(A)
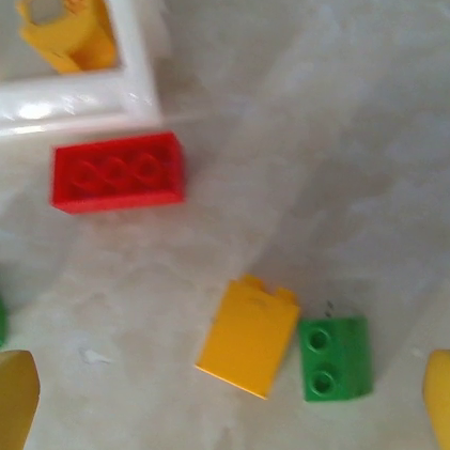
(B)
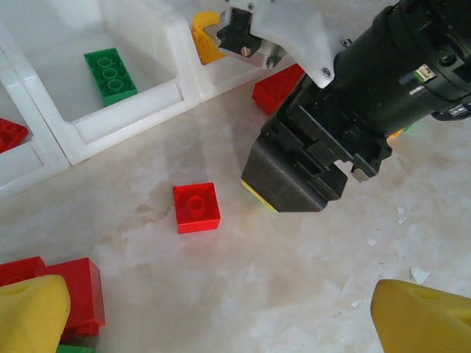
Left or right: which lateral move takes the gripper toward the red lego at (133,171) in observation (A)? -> left
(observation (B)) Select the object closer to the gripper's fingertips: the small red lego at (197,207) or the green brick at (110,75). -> small red lego
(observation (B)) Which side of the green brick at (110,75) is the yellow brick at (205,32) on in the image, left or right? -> right
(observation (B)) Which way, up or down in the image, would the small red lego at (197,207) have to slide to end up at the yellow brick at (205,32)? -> up
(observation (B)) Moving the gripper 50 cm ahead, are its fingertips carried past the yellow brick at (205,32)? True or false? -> true
